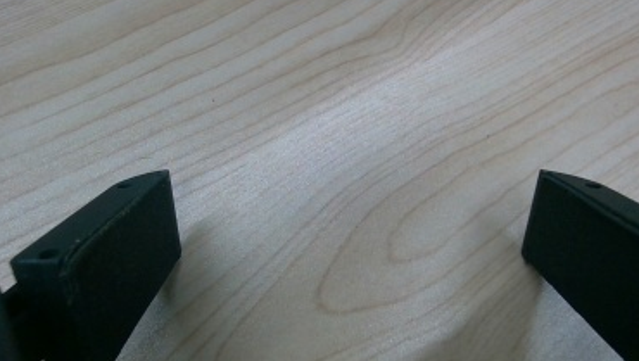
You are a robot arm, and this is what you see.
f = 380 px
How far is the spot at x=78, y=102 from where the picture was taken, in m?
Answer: 0.101 metres, roughly.
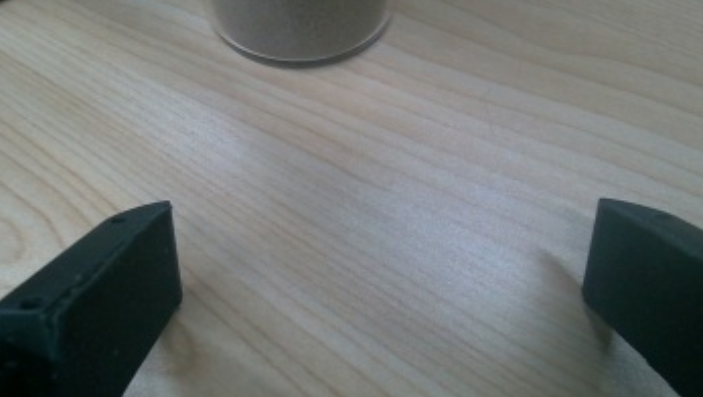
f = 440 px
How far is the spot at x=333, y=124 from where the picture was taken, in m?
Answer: 0.156 metres, roughly.
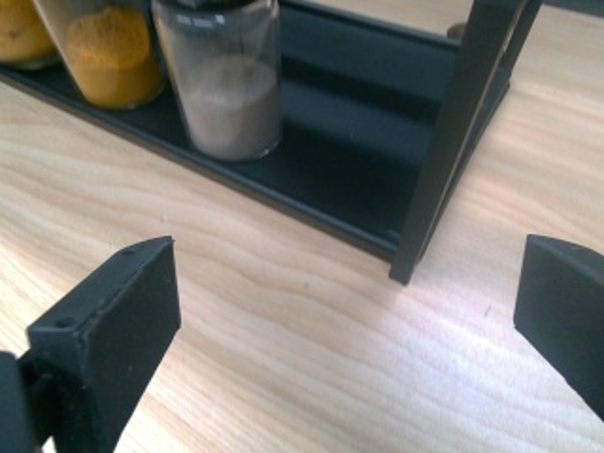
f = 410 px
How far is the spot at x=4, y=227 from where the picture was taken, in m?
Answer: 0.255 metres, roughly.
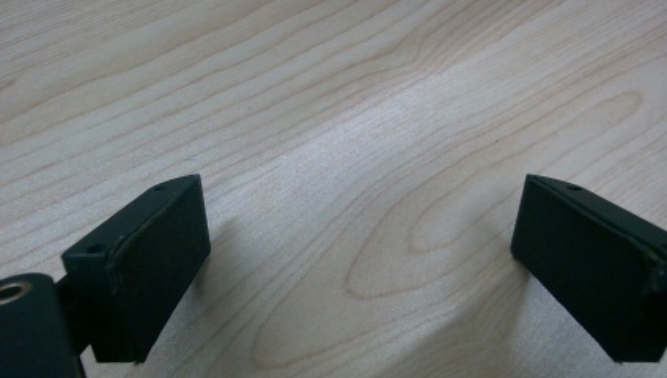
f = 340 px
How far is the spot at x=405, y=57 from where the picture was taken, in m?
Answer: 0.111 metres, roughly.
